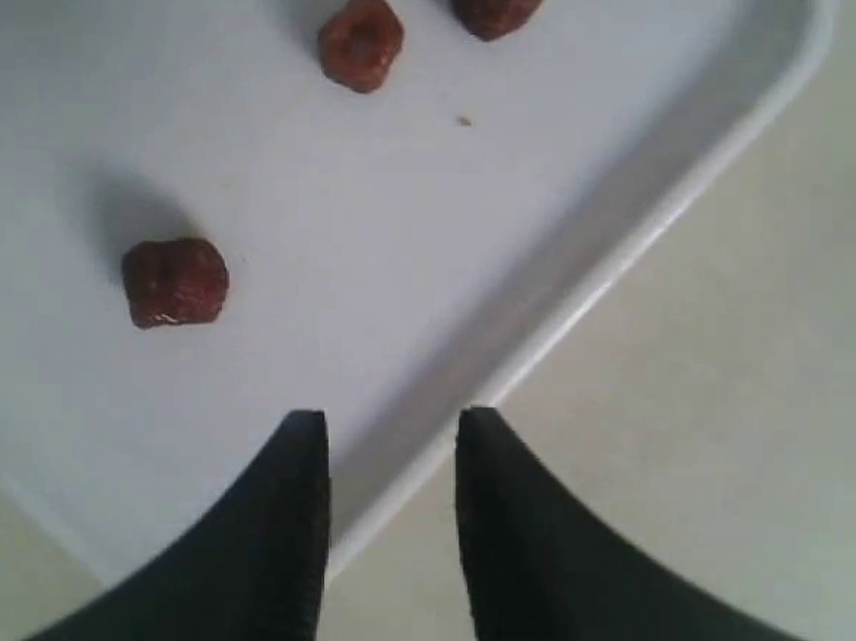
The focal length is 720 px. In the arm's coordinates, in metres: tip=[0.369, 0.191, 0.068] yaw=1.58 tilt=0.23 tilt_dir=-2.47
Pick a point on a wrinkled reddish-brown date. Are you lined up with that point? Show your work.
Wrinkled reddish-brown date: at (176, 282)
Where the gripper would land: (431, 325)
Gap right in the image ≈ -0.065 m
Gap up in the image ≈ 0.016 m
Image right, in the arm's axes = (cos(yaw), sin(yaw)) = (cos(1.58), sin(1.58)) = (-0.009, 1.000)
Image up, in the arm's axes = (-sin(yaw), cos(yaw)) = (-1.000, -0.009)
Move = gap right * image right + gap up * image up = -0.065 * (-0.009, 1.000) + 0.016 * (-1.000, -0.009) = (-0.015, -0.065) m
New position = tip + move = (0.369, 0.191) + (-0.015, -0.065) = (0.354, 0.126) m
Length of the move = sqrt((-0.015)^2 + (-0.065)^2) = 0.067 m
Lined up (within 0.02 m)? 0.067 >= 0.02, so no
